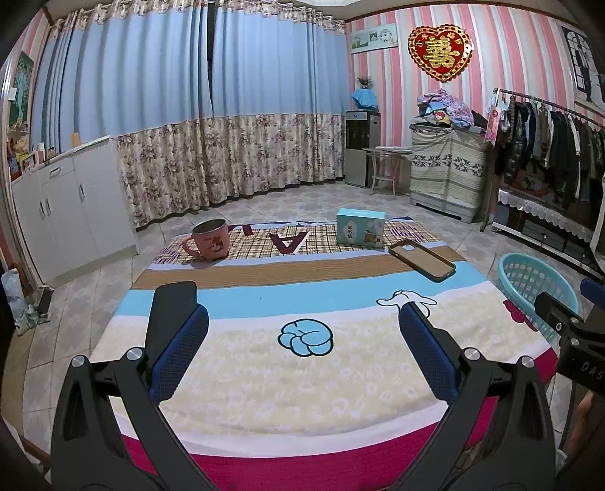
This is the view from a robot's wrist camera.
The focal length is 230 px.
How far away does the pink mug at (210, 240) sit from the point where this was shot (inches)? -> 17.6
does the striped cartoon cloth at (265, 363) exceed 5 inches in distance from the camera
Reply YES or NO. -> YES.
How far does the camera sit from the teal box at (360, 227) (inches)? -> 19.9
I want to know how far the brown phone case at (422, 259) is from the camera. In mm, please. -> 444
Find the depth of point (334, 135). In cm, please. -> 294.4
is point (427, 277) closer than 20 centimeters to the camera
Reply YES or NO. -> NO.
